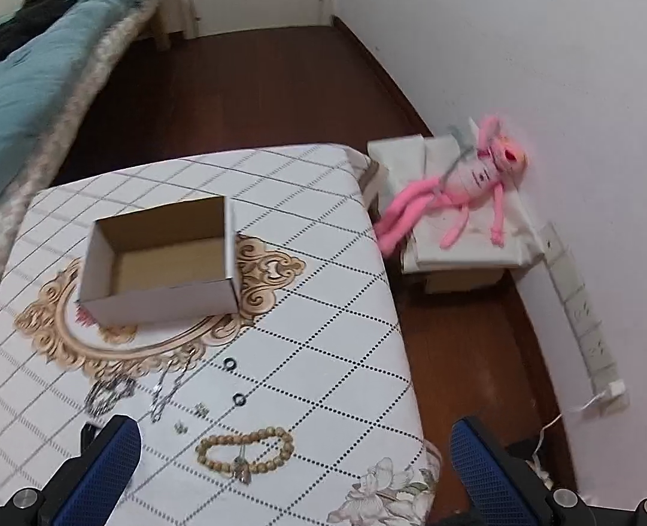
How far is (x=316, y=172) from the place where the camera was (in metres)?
0.548

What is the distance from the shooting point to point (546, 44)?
592 millimetres

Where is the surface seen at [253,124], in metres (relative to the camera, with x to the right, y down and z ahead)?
(-0.263, -0.550, 1.360)

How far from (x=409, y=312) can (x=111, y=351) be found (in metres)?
0.718

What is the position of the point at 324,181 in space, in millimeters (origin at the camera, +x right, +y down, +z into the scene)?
(3, -121, 538)

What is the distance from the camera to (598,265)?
0.590 meters

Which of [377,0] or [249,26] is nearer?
[377,0]

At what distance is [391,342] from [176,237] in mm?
295

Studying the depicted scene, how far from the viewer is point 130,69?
1.728 meters

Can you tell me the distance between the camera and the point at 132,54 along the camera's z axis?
1.847 m

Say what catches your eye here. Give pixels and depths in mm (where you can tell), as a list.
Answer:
- wooden bead bracelet (248, 449)
- patterned table (328, 325): 406 mm
- thin silver necklace (170, 382)
- low white box (472, 254): 789 mm
- empty white cardboard box (164, 263): 439 mm
- silver chain bracelet (108, 394)

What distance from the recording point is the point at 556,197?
0.693 metres

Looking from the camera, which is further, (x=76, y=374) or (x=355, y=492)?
(x=76, y=374)

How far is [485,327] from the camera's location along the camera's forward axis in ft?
2.966

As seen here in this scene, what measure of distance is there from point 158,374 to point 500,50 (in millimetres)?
1001

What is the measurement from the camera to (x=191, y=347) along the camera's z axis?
0.379 m

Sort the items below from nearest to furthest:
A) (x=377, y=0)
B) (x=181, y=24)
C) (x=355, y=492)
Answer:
(x=355, y=492) → (x=377, y=0) → (x=181, y=24)

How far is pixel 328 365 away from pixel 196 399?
0.145m
